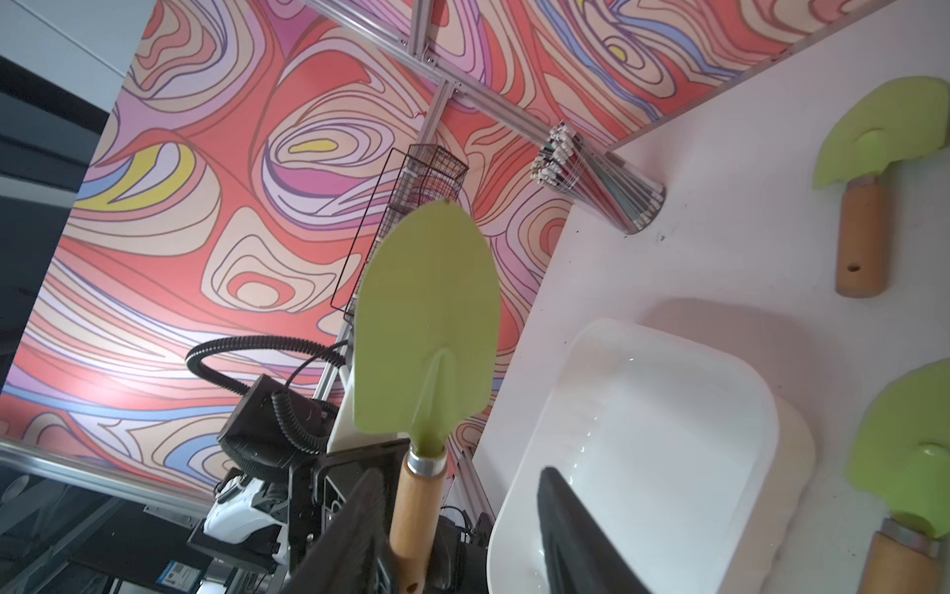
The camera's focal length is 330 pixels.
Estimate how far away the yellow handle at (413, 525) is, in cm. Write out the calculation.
True size ~ 2.0 cm
Edges: (392, 522), (435, 529)
Apparent size = sqrt((435 - 392)**2 + (529 - 522)**2) = 44 px
Distance = focal length * true size / apparent size = 330 * 2.0 / 44 = 15.0 cm
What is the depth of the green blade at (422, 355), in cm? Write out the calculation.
True size ~ 9.8 cm
Edges: (412, 440), (442, 201)
Apparent size = sqrt((442 - 412)**2 + (440 - 201)**2) = 241 px
Distance = focal length * true size / apparent size = 330 * 9.8 / 241 = 13.4 cm
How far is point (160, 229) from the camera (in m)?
0.67
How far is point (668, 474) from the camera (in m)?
0.33
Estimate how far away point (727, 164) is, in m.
0.41
